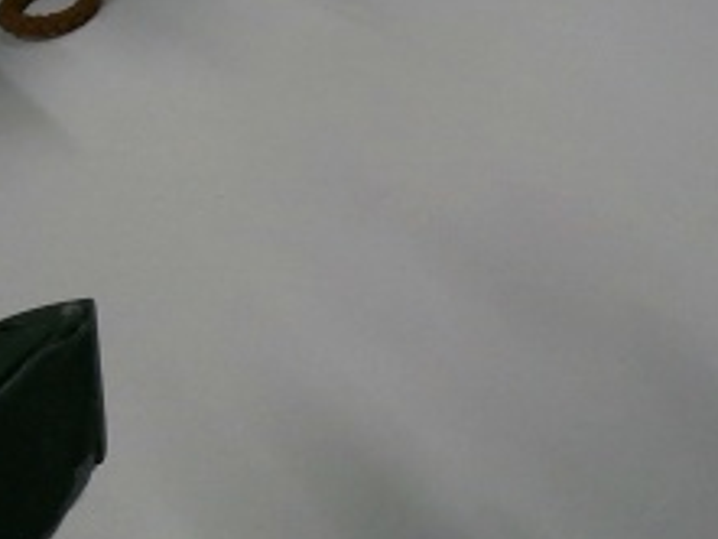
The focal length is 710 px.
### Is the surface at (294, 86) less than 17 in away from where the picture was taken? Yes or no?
yes

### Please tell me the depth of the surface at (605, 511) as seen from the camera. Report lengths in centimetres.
about 14.4 cm

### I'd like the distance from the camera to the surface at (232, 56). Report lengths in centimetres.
about 27.0 cm

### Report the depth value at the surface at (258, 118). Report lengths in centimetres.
about 24.4 cm

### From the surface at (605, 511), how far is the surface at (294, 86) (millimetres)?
about 172 mm

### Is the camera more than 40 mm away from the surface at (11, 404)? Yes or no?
yes

